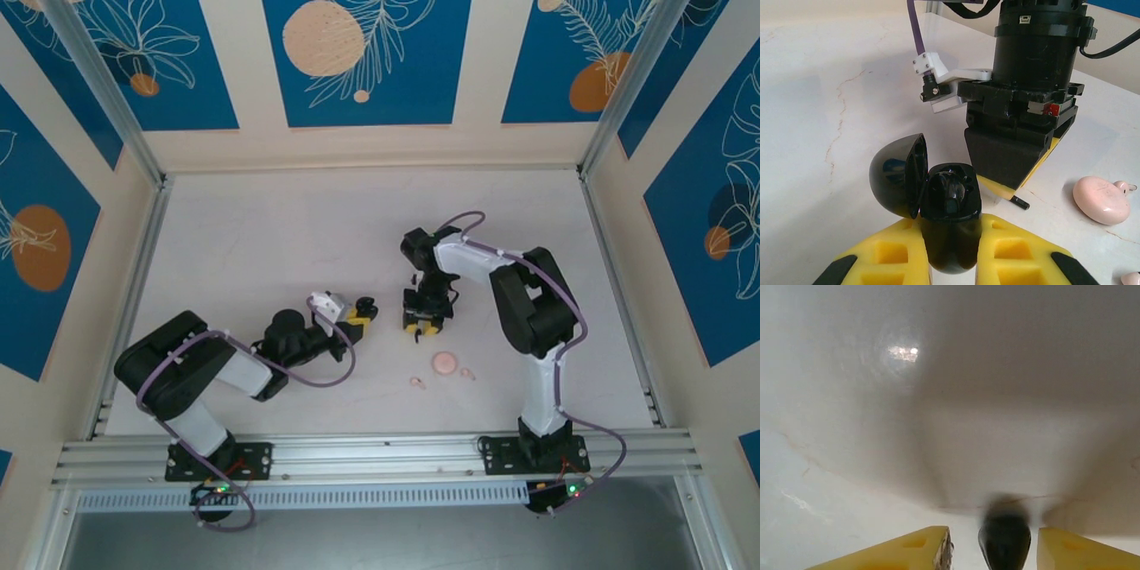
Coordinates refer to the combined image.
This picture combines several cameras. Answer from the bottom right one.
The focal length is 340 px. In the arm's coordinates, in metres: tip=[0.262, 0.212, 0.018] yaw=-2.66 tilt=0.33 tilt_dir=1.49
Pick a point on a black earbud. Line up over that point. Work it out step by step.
Black earbud: at (1005, 545)
Going straight down, the gripper lands at: (994, 541)
Gap right in the image ≈ 0.004 m
Gap up in the image ≈ 0.006 m
Image right, in the arm's axes = (cos(yaw), sin(yaw)) = (cos(-2.66), sin(-2.66)) = (-0.886, -0.463)
Image up, in the arm's axes = (-sin(yaw), cos(yaw)) = (0.463, -0.886)
Move = gap right × image right + gap up × image up = 0.004 × (-0.886, -0.463) + 0.006 × (0.463, -0.886) = (-0.001, -0.007) m
Goal = tip + move = (0.262, 0.212) + (-0.001, -0.007) = (0.261, 0.205) m
Length of the move = √((-0.001)² + (-0.007)²) = 0.007 m
Lined up before moving (within 0.02 m)? 0.007 < 0.02, so yes
